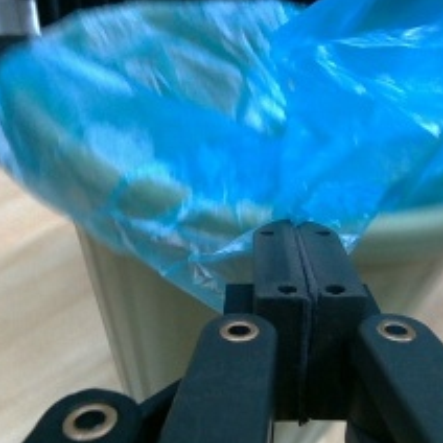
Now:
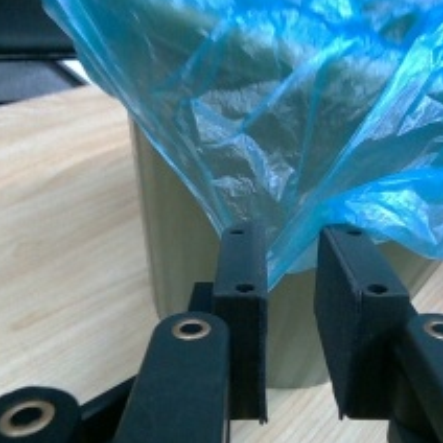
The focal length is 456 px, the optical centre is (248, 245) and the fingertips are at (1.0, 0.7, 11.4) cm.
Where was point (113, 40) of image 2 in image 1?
[44, 178]
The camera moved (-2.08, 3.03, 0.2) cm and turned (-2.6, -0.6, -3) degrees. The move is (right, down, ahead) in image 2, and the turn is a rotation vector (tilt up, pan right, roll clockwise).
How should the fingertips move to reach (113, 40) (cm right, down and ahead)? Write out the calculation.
Match in image 1: (44, 178)
Lens distortion: small
Without the rotation = (44, 178) rotated by (2.6, 0.6, 3) degrees = (52, 147)
Disparity in y = 147 - 40 = 107 px
Pixels from centre = 147 - 245 = -98 px
Depth = (focal length · move down - pixels from centre · move ahead) / disparity = (456 · 3.03 - (-98) · 0.2) / 107 = (1381.68 - (-19.6)) / 107 = 1401.28 / 107 = 13.1 cm
Right of the camera = (x - centre x) · depth / focal length = (113 - 248) · 13.1 / 456 = -3.9 cm
Down from the camera = (y - centre y) · depth / focal length = (40 - 245) · 13.1 / 456 = -5.9 cm
Offset = (right, down, depth) - fingertips = (-3.9, -5.9, 13.1) - (1.0, 0.7, 11.4) = (-4.9, -6.6, 1.7) cm
Between the fingers? no
